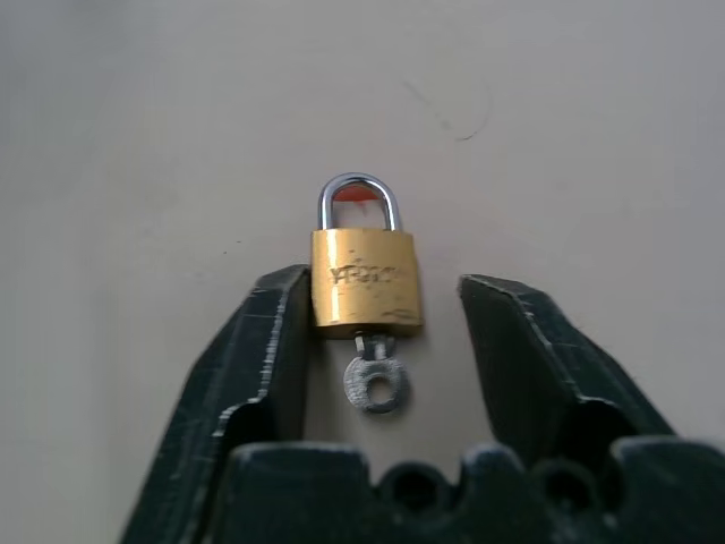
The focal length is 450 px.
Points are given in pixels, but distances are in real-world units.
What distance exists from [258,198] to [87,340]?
0.05 metres

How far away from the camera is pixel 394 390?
9.6 cm

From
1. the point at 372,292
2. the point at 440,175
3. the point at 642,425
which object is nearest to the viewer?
the point at 642,425

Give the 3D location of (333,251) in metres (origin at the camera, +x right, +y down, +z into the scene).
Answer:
(-0.005, -0.004, 0.097)

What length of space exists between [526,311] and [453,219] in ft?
0.15

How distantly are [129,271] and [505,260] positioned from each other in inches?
3.62

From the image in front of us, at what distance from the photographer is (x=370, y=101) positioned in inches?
5.16

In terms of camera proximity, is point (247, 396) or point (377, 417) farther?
point (377, 417)

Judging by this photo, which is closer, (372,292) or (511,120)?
(372,292)

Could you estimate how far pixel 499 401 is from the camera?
83mm

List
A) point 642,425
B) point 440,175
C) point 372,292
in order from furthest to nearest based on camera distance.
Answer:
point 440,175, point 372,292, point 642,425

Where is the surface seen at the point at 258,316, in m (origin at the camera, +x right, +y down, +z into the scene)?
(-0.016, 0.008, 0.075)

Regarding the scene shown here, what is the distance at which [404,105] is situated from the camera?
0.432 ft

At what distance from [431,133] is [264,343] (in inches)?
3.41

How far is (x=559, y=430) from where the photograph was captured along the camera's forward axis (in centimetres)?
6.3

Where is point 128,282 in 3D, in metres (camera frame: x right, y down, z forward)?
(-0.054, 0.003, 0.105)

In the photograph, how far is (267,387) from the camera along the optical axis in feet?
0.20

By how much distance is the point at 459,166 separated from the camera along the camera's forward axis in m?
0.12

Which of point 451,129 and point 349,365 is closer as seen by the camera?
point 349,365

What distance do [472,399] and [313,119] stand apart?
0.09 meters

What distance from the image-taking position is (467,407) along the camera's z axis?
97mm

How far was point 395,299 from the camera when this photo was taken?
0.10m

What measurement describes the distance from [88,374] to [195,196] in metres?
0.05
